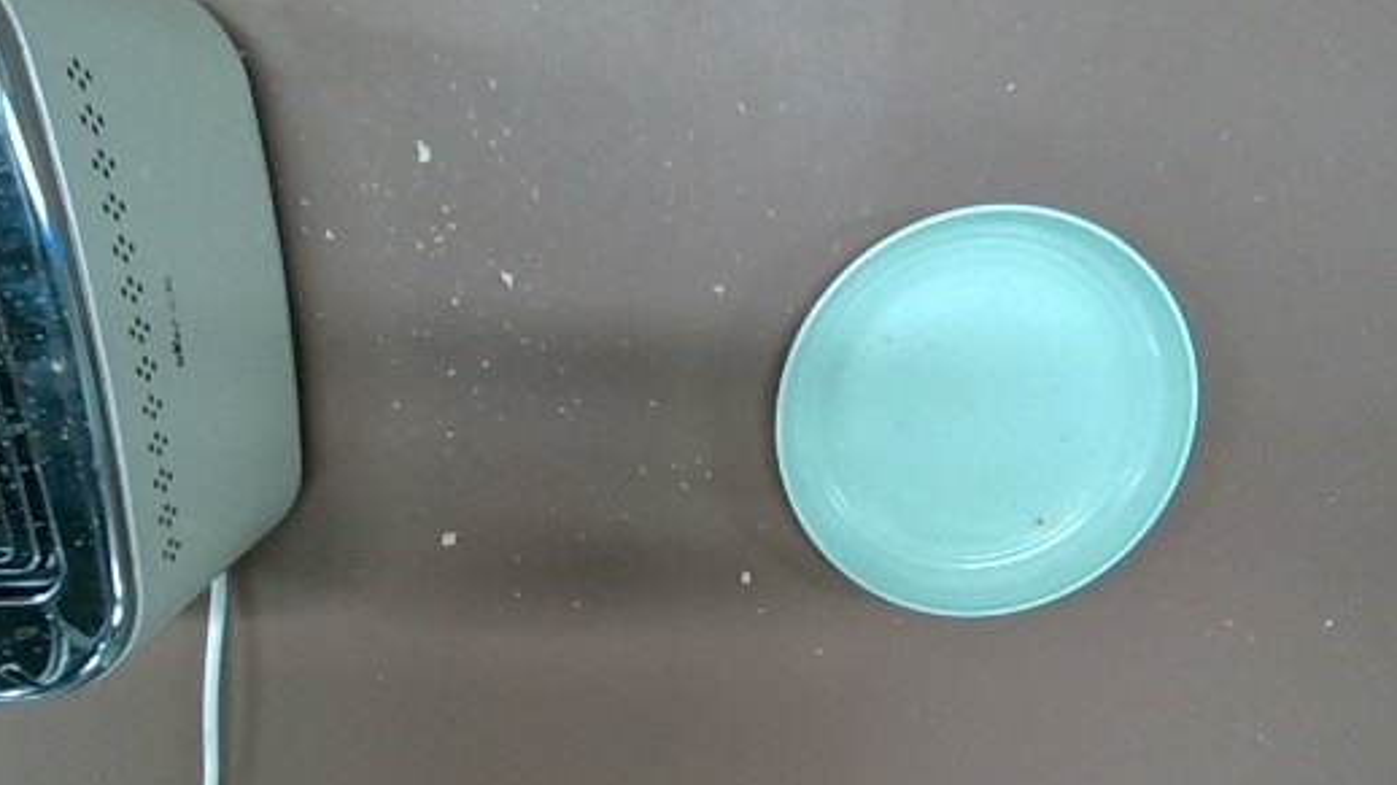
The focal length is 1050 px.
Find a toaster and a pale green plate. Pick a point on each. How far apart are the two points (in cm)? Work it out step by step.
Toaster: at (149, 349), depth ≈ 35.3 cm
Pale green plate: at (985, 446), depth ≈ 51.5 cm
Gap in the image plane ≈ 32.5 cm
Depth gap = 51.5 - 35.3 = 16.2 cm
Distance = sqrt(gap in the image plane^2 + depth gap^2) = sqrt(32.5^2 + 16.2^2) = 36.3 cm
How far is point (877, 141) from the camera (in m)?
0.470
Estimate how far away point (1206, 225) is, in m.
0.485
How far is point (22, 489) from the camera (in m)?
0.329
